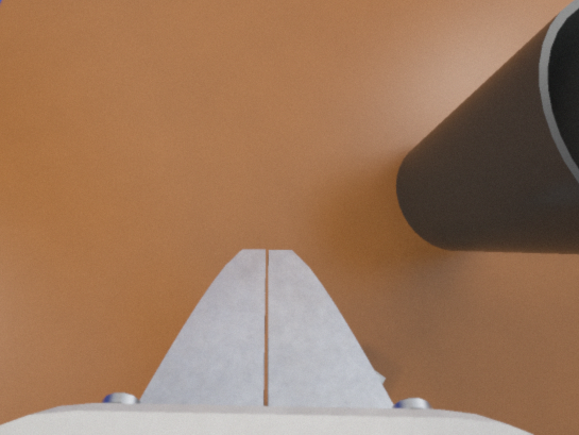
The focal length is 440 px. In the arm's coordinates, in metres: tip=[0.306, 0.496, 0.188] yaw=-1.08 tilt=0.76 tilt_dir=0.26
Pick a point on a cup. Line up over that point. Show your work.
Cup: at (517, 151)
Going straight down, the gripper lands at: (216, 280)
Offset right in the picture ~ 0.087 m
Offset up in the picture ~ 0.039 m
Picture right, in the arm's axes = (cos(yaw), sin(yaw)) = (cos(-1.08), sin(-1.08)) = (0.471, -0.882)
Picture up, in the arm's axes = (-sin(yaw), cos(yaw)) = (0.882, 0.471)
Move = offset right * picture right + offset up * picture up = 0.087 * (0.471, -0.882) + 0.039 * (0.882, 0.471) = (0.075, -0.058) m
Target = tip + move = (0.306, 0.496) + (0.075, -0.058) = (0.381, 0.438) m
Length of the move = sqrt(0.075**2 + (-0.058)**2) = 0.095 m
Already lined up (within 0.02 m)? 0.095 >= 0.02, so no
